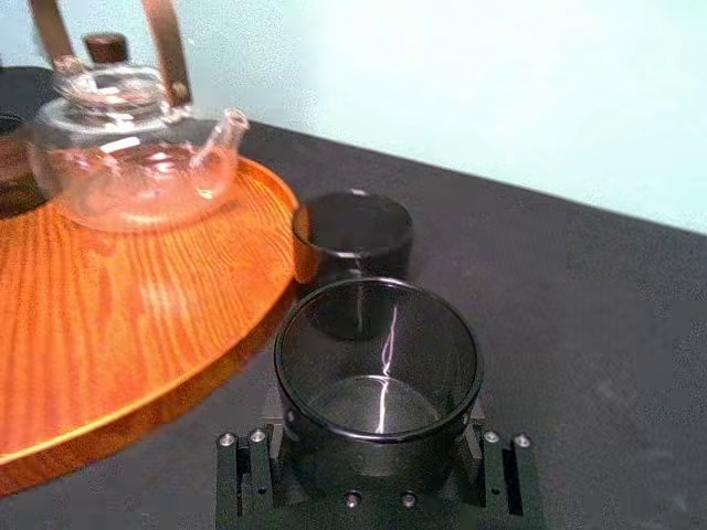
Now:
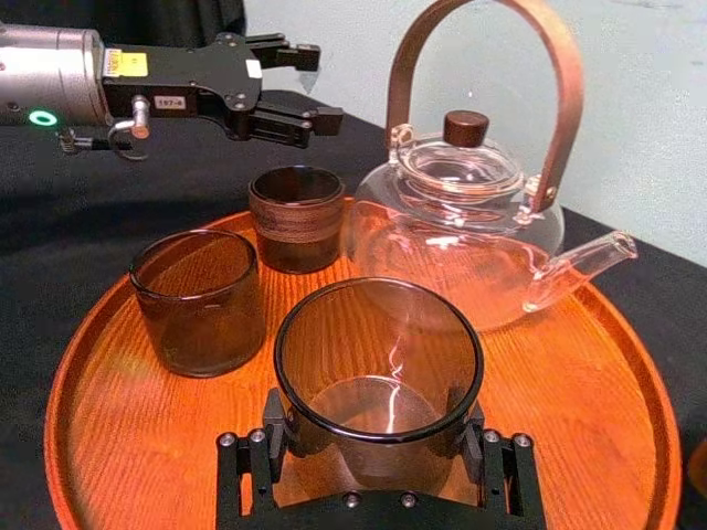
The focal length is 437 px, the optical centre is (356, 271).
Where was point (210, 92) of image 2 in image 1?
out of view
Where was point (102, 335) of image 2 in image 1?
out of view
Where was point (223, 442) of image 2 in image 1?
on the gripper
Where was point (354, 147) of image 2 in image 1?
hidden
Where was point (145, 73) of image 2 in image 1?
out of view
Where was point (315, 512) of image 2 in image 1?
on the gripper
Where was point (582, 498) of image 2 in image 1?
[227, 312]
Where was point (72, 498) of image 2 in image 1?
out of view
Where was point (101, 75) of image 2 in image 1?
out of view
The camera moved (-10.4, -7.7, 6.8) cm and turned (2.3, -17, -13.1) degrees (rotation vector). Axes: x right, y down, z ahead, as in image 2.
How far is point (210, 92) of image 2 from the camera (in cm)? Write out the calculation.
Same point in image 1: out of view, so can't triangulate
Depth ≈ 28.0 cm
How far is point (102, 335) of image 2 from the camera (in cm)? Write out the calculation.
Same point in image 1: out of view, so can't triangulate
Depth ≈ 26.5 cm
